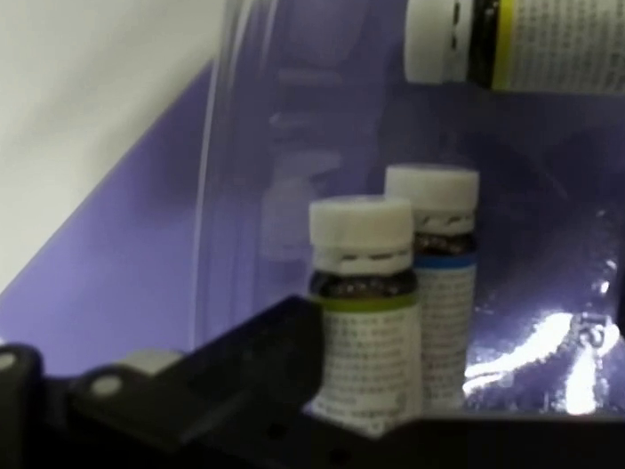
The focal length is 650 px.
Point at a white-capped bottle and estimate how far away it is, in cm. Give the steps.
Position in the image: (363, 282)
Edges: (324, 316), (419, 315)
Span in the image = √((419 - 324)² + (316 - 315)²) = 95 px
Physical span ≈ 2.1 cm
Depth = focal length · physical span / span in the image = 650 · 2.1 / 95 = 14.4 cm
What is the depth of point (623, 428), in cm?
9.1
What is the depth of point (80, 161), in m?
0.172
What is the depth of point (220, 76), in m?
0.167
